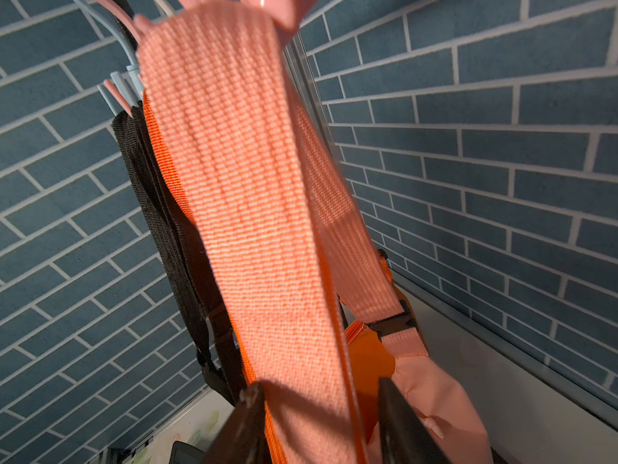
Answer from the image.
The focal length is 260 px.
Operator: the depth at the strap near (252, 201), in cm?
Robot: 6.7
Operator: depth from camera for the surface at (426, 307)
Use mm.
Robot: 519
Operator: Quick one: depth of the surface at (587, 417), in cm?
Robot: 32.1
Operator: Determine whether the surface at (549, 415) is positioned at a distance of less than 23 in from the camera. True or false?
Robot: true
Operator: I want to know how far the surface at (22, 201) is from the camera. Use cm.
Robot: 39.1
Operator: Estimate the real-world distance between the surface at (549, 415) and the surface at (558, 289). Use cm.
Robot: 17.0
